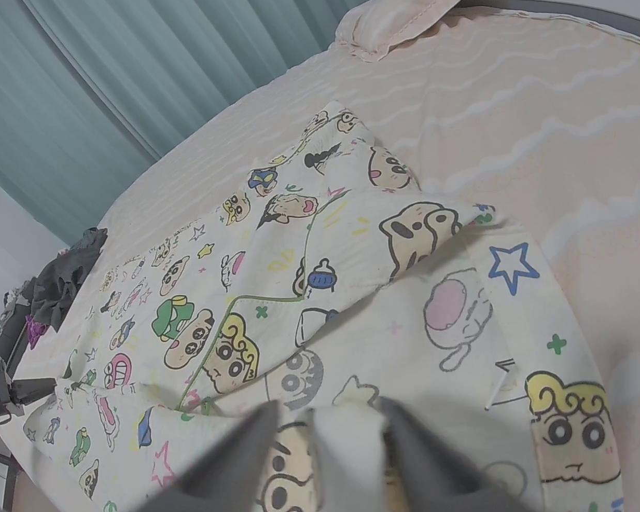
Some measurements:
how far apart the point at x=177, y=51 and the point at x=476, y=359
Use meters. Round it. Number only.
1.78
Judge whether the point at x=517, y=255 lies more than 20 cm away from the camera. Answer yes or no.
No
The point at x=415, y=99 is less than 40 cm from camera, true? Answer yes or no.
Yes
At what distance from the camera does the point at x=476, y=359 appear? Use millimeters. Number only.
99
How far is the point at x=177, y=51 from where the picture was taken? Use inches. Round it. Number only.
45
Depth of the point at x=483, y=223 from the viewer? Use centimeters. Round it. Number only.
12
